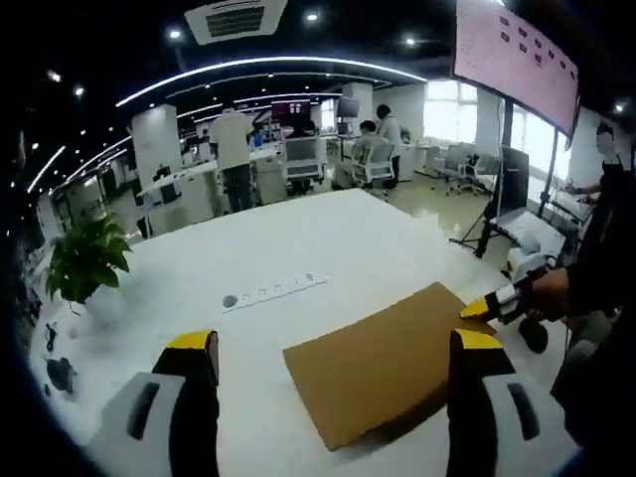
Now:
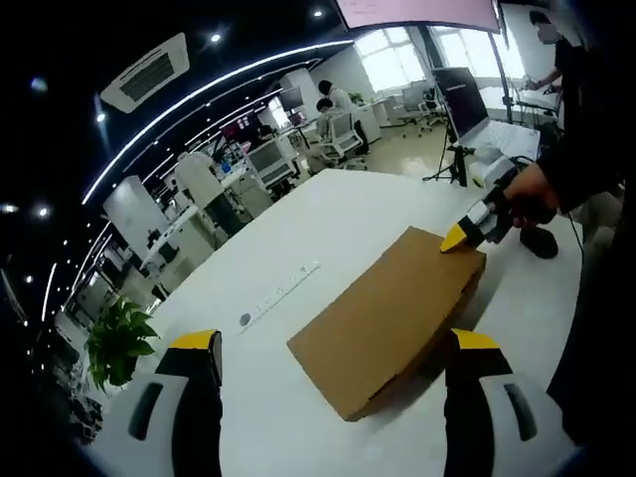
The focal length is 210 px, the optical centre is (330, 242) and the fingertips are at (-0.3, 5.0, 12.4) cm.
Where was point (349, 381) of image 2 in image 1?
[343, 413]
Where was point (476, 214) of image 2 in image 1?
[504, 294]
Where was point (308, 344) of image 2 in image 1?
[305, 361]
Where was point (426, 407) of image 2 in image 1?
[395, 454]
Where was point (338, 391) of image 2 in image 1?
[327, 419]
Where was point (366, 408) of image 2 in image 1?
[349, 443]
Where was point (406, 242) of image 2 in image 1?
[428, 297]
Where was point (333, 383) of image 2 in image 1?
[325, 410]
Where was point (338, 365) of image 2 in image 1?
[335, 394]
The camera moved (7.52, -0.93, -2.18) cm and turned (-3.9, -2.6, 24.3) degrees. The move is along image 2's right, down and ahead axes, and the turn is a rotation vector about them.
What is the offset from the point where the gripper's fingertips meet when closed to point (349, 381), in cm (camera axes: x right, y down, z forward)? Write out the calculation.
Same point in image 1: (343, 413)
Lens distortion: too large to triangulate
Estimated depth ~ 21.1 cm
Right of the camera ~ 2.3 cm
Down from the camera ~ 16.6 cm
Offset = (right, down, depth) - fingertips = (2.3, 16.6, 21.1) - (-0.3, 5.0, 12.4) = (2.6, 11.6, 8.7) cm
Would closing now pinch that exact spot? no
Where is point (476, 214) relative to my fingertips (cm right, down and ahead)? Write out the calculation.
Same point in image 1: (504, 294)
Lens distortion: too large to triangulate
Estimated depth ~ 23.8 cm
Right of the camera ~ 20.2 cm
Down from the camera ~ -3.9 cm
Offset = (right, down, depth) - fingertips = (20.2, -3.9, 23.8) - (-0.3, 5.0, 12.4) = (20.5, -8.9, 11.4) cm
Would closing now pinch that exact spot? no
